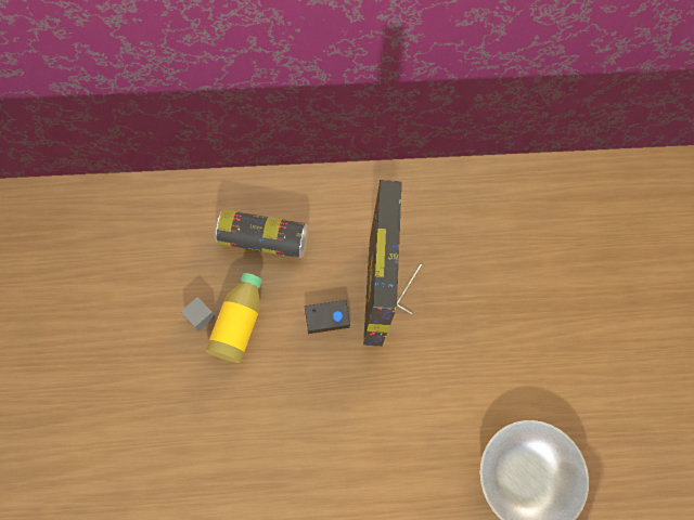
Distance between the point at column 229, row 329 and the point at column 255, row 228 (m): 0.15
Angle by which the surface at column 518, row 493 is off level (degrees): 1
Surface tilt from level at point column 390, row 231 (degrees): 0
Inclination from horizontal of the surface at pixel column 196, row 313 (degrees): 0
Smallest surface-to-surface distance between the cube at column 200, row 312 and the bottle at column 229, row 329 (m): 0.01
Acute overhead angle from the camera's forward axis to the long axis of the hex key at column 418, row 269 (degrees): 27
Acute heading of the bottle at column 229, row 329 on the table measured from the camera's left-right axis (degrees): 73
